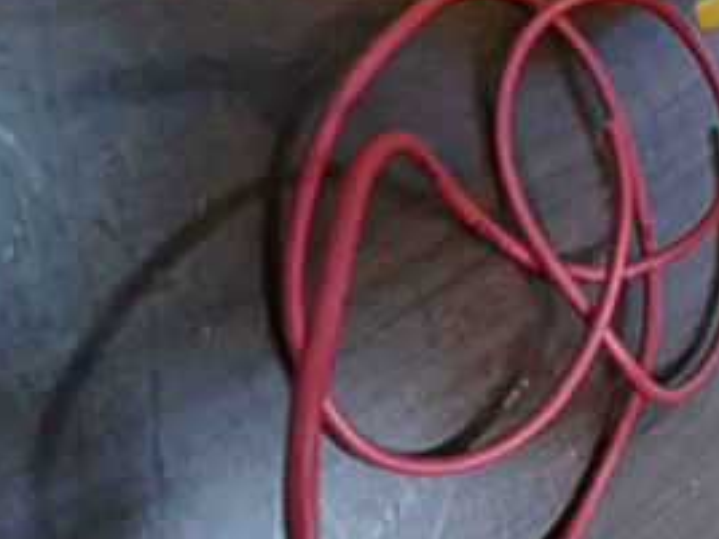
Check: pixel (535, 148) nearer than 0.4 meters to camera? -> yes
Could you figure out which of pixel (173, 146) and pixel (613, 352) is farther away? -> pixel (613, 352)
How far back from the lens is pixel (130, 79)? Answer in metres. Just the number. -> 0.12
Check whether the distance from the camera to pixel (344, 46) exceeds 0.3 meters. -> no
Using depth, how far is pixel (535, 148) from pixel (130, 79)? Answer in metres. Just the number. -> 0.08
